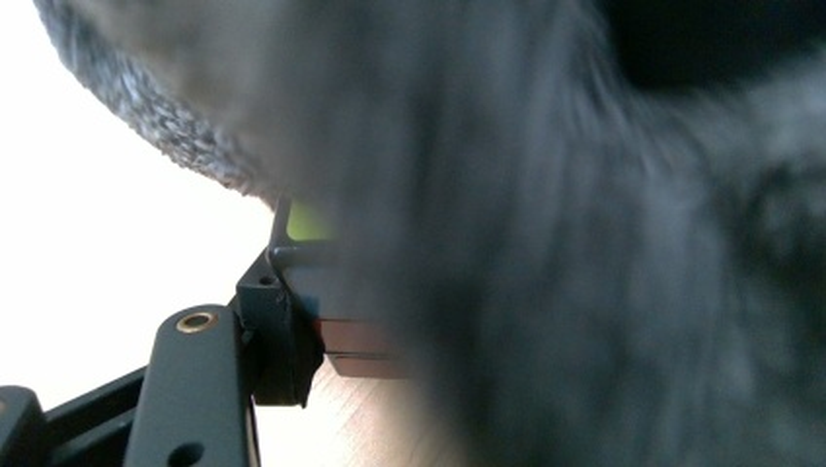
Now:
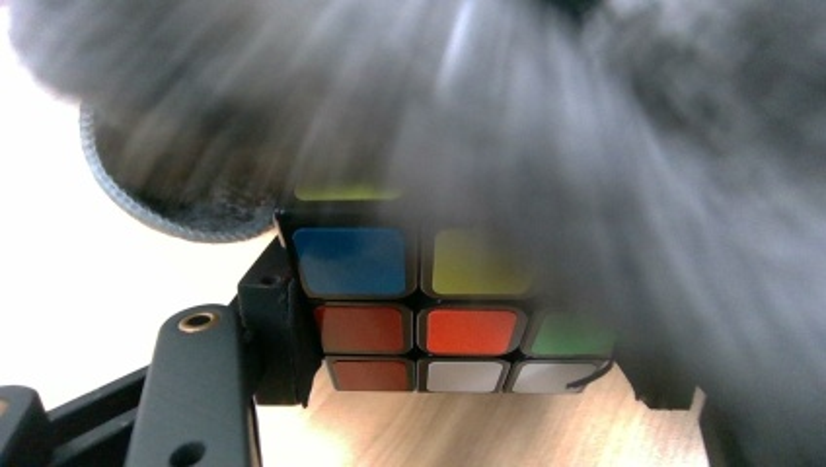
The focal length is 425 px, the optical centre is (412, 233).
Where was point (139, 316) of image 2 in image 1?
[189, 285]
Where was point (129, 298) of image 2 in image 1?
[178, 267]
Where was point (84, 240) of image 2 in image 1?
[130, 207]
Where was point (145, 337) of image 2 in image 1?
hidden
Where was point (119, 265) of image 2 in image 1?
[166, 233]
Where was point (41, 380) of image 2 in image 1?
[100, 348]
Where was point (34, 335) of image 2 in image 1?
[89, 303]
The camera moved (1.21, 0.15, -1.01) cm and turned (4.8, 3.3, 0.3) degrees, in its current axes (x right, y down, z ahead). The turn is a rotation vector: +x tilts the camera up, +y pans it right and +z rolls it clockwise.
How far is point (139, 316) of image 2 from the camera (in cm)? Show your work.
Same point in image 1: (189, 285)
Lens distortion: small
Without the rotation = (189, 285) rotated by (-4.8, -3.3, -0.3) degrees = (154, 325)
Shift in x = 154 - 139 = 15 px
Pixels from centre = 154 - 412 = -258 px
Depth = (focal length * move right - pixels from centre * move ahead) / shift = (425 * 1.21 - (-258) * (-1.01)) / 15 = (514.25 - 260.58) / 15 = 253.67 / 15 = 16.9 cm
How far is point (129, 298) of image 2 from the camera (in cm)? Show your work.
Same point in image 1: (178, 267)
Lens distortion: small
Without the rotation = (178, 267) rotated by (-4.8, -3.3, -0.3) degrees = (143, 306)
Shift in x = 143 - 129 = 14 px
Pixels from centre = 143 - 412 = -269 px
Depth = (focal length * move right - pixels from centre * move ahead) / shift = (425 * 1.21 - (-269) * (-1.01)) / 14 = (514.25 - 271.69) / 14 = 242.56 / 14 = 17.3 cm
